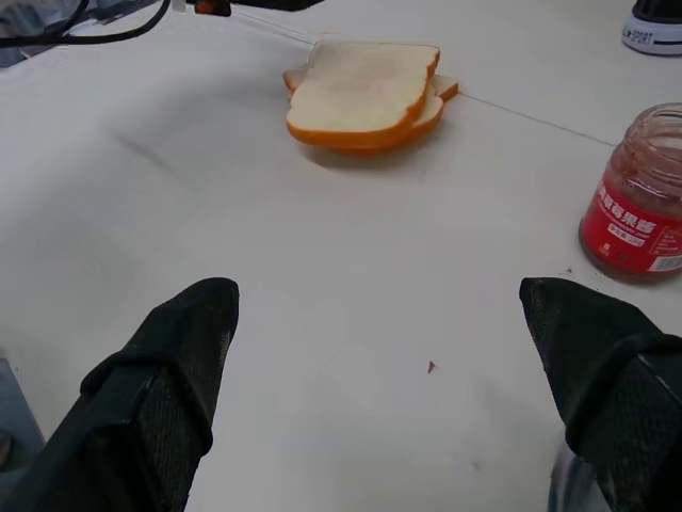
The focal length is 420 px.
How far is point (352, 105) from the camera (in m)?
0.341
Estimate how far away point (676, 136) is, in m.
0.191
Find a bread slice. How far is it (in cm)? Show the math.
Location: (360, 96)
Edges: (295, 91), (426, 100)
Size in pixels = √((426 − 295)² + (100 − 91)²) = 131 px
Real size ≈ 11.5 cm
Depth = focal length × real size ÷ size in pixels = 420 × 11.5 ÷ 131 = 36.9 cm
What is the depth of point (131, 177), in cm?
35.9
